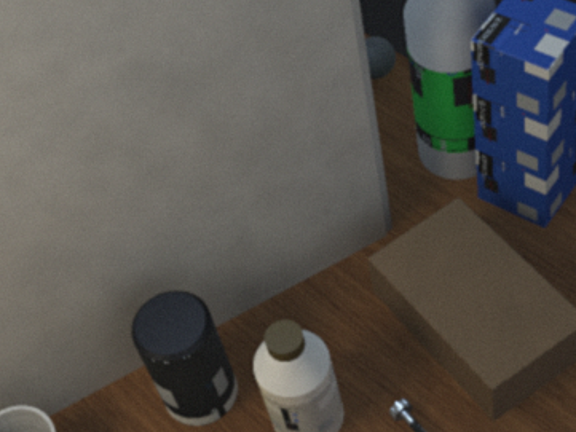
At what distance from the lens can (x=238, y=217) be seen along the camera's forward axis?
1.020 metres

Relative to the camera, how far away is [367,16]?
253.8 cm

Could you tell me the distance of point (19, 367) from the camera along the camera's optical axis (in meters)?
1.019

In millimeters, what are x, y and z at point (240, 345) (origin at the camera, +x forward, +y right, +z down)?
(1102, -43, 116)

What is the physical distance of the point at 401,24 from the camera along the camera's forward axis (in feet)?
8.237

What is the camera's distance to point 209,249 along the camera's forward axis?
103.2cm

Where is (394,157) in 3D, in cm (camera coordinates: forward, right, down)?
(120.0, 10.3, -5.7)

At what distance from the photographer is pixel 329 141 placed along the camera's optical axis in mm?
1008

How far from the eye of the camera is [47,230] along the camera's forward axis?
0.918m

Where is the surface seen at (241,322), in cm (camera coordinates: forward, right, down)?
(111.6, -4.2, 9.7)

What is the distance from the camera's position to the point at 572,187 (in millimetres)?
1140

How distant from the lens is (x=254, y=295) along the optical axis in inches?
43.77
